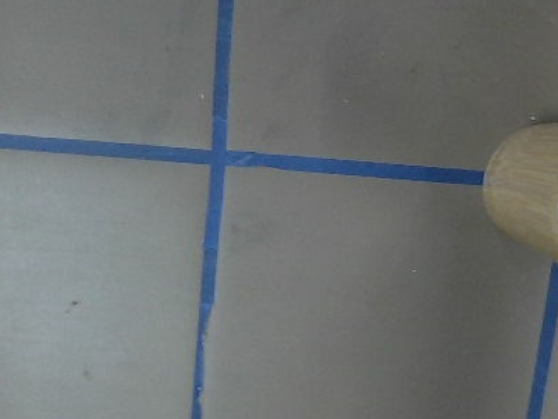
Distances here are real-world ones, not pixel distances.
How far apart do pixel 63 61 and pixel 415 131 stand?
0.778ft

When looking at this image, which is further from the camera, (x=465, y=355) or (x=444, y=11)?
(x=465, y=355)

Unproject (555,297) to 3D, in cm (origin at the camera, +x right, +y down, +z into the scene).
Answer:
(19.1, 6.0, 43.5)

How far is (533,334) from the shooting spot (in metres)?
0.439

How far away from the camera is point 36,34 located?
1.423 feet

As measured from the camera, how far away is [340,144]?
0.430 m

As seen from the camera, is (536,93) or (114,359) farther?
(114,359)

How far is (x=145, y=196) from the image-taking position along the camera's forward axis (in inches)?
17.45

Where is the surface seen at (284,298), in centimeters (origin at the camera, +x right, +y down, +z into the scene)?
(0.4, 6.2, 44.7)

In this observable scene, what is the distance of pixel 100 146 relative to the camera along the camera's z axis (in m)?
0.441

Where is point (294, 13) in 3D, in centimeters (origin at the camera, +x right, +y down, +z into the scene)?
(1.0, -12.7, 42.1)

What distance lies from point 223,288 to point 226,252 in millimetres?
26

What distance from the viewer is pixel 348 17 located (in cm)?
42.0

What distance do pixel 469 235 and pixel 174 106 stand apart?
0.217 metres

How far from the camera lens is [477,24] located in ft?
1.362

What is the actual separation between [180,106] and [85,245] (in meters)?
0.117

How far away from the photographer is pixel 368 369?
1.475 feet

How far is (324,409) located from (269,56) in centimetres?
24.9

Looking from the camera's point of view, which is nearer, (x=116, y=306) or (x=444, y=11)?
(x=444, y=11)

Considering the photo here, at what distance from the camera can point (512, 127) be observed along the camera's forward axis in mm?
422

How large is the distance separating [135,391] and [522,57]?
351 millimetres
